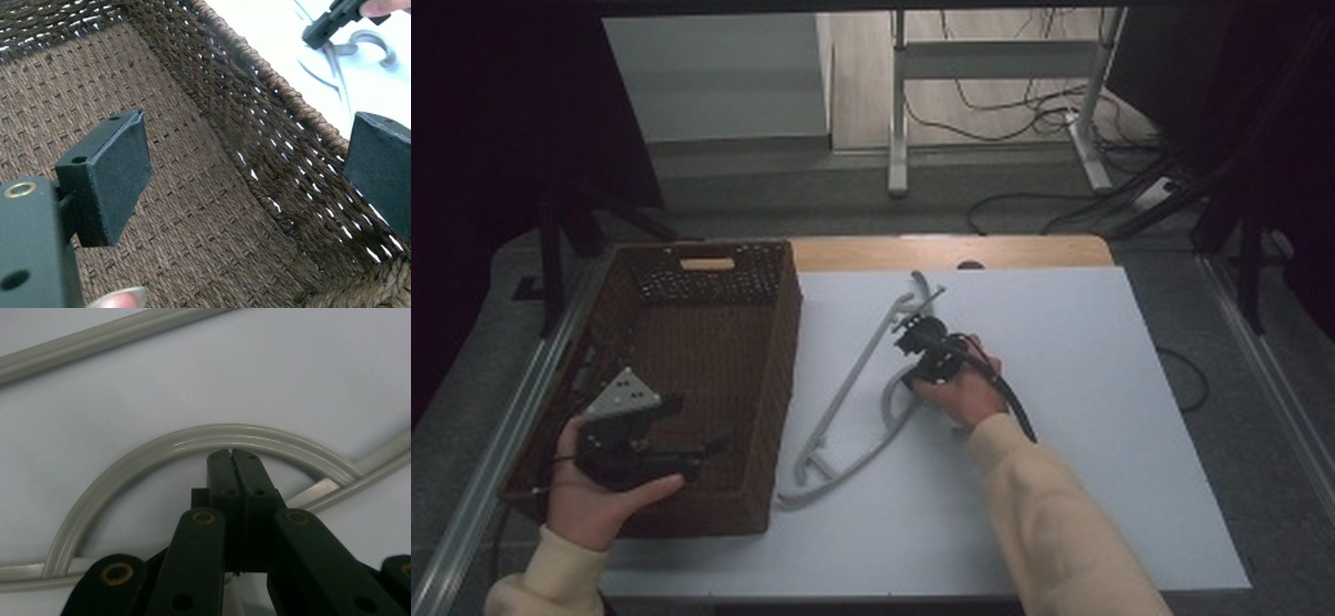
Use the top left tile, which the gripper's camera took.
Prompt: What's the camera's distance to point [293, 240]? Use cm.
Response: 21.9 centimeters

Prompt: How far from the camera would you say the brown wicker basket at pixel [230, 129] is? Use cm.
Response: 23.9 centimeters

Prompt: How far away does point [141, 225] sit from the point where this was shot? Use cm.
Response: 22.6 centimeters

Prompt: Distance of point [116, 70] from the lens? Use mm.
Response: 310 millimeters

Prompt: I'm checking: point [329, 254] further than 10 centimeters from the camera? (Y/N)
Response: Y

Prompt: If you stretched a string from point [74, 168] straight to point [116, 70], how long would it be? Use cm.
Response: 26.1 centimeters

